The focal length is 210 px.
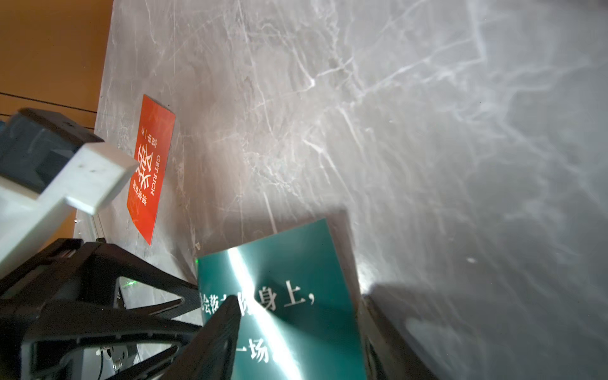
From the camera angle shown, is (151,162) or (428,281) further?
(151,162)

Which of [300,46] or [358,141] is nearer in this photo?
[358,141]

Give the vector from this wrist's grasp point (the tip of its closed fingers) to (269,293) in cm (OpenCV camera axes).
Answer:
(-1.7, 0.9, 3.1)

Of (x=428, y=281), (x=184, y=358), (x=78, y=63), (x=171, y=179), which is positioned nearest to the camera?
(x=184, y=358)

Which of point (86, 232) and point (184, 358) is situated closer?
point (184, 358)

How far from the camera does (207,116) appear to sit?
17.4cm

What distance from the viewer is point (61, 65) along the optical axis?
36.5 centimetres

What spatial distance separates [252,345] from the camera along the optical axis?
13.1 centimetres

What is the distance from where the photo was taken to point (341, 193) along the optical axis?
0.105 metres

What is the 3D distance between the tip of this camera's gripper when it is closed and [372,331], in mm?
32

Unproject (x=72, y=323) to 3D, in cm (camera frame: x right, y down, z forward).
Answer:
(-10.3, 5.9, 9.7)

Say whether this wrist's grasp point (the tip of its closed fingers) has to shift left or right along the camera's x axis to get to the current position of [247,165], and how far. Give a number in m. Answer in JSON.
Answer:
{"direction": "left", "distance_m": 0.035}

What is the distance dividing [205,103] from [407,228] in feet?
0.557

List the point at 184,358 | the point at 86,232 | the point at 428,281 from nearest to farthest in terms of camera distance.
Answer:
the point at 184,358 < the point at 428,281 < the point at 86,232

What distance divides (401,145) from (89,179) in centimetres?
14.6

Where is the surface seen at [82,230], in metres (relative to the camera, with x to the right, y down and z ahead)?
(-0.464, 0.090, 0.458)

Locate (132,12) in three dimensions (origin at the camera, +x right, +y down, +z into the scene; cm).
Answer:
(-22.1, -21.6, 28.4)

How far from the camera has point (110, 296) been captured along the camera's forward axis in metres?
0.148

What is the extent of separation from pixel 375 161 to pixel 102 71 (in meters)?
0.539

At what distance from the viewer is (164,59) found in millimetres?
224

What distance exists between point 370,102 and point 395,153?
0.97 inches

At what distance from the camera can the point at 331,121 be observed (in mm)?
108

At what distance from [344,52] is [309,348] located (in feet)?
0.463

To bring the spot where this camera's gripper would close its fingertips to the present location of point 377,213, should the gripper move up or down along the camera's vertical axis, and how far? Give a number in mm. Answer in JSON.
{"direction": "up", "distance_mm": 39}

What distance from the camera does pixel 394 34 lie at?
3.58 inches

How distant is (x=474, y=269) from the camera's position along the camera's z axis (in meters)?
0.075
